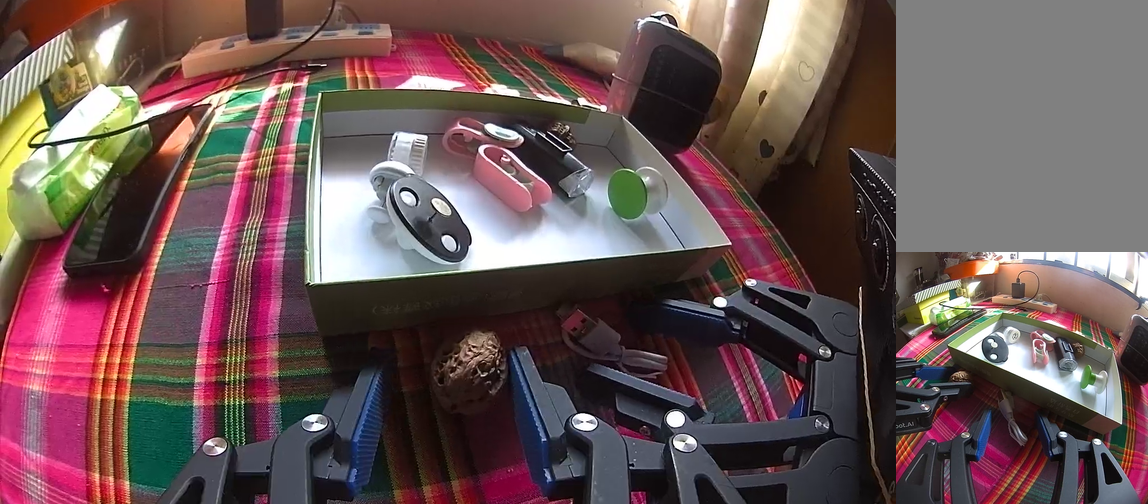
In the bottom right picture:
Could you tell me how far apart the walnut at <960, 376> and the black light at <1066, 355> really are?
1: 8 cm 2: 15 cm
2: 15 cm
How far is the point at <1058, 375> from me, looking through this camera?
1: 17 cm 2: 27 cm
1: 17 cm
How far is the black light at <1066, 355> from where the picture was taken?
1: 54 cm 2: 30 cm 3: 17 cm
3: 17 cm
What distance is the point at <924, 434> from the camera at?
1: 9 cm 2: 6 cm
1: 9 cm
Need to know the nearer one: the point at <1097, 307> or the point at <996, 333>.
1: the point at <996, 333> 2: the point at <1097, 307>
1: the point at <996, 333>
